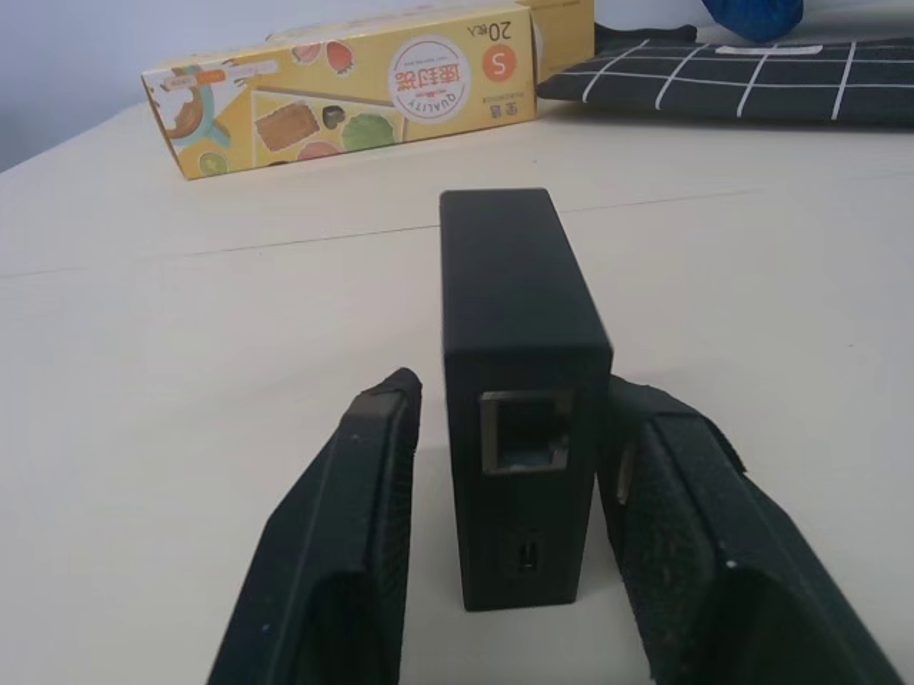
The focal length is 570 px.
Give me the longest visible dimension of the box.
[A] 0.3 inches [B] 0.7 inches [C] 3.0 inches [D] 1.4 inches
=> [C]
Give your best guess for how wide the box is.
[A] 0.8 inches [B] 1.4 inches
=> [A]
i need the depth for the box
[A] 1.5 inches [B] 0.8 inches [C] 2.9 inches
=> [C]
